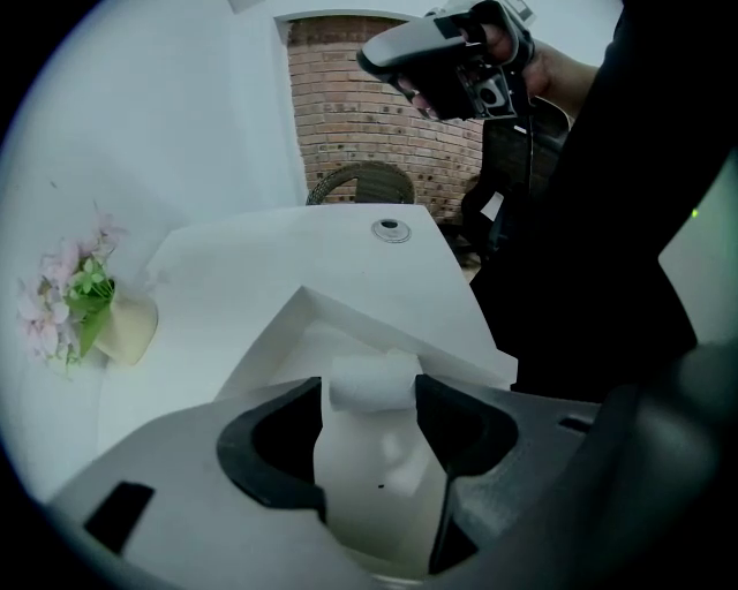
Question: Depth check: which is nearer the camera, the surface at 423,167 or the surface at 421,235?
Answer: surface at 421,235

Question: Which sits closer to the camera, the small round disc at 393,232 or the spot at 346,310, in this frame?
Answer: spot at 346,310

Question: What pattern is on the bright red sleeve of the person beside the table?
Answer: The person's sleeve isn't bright red; it is plain black.

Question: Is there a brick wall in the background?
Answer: Yes, a brick wall is visible behind the table.

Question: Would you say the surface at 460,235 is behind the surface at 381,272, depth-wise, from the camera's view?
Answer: yes

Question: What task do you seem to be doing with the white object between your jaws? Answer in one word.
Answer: Grasping

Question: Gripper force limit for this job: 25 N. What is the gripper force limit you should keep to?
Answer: 25 N

